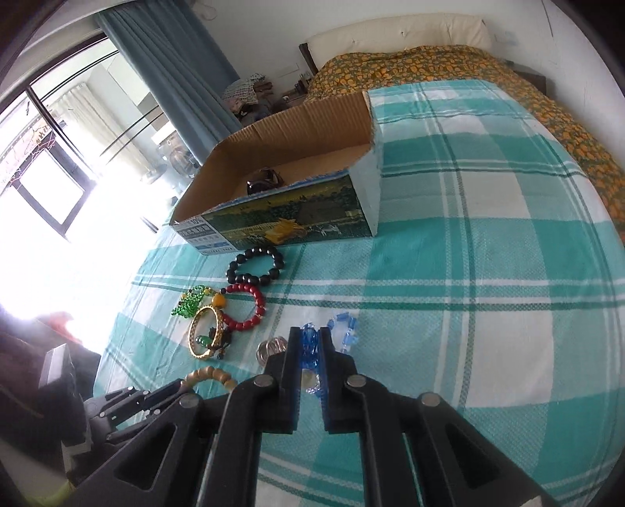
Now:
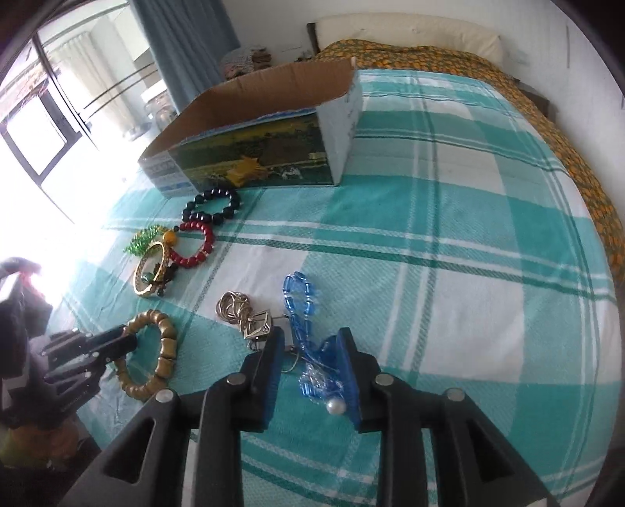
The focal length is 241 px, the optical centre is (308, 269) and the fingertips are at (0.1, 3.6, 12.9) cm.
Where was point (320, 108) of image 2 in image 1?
[352, 169]
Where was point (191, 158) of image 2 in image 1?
[227, 222]
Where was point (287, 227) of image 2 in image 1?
[336, 286]
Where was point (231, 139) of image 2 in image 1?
[266, 204]
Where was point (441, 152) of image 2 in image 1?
[466, 182]
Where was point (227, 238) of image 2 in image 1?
[278, 300]
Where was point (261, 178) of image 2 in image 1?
[300, 236]
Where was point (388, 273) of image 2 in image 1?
[433, 323]
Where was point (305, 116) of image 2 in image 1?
[339, 179]
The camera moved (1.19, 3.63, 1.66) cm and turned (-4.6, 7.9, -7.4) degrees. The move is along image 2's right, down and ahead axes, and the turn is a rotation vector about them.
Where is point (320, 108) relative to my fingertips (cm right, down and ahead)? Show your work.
In image 1: (352, 169)
Lens distortion: too large to triangulate
Estimated depth ≈ 15.8 cm
Right of the camera ≈ 1.0 cm
Down from the camera ≈ -12.7 cm
Offset = (right, down, depth) − fingertips = (1.0, -12.7, 15.8) − (0.1, 3.6, 12.9) = (0.9, -16.3, 2.9) cm
Between the fingers? no
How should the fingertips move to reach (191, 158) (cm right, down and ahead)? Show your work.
In image 1: (227, 222)
Lens distortion: too large to triangulate
Estimated depth ≈ 23.0 cm
Right of the camera ≈ -13.4 cm
Down from the camera ≈ -12.7 cm
Offset = (right, down, depth) − fingertips = (-13.4, -12.7, 23.0) − (0.1, 3.6, 12.9) = (-13.5, -16.3, 10.1) cm
Between the fingers? no
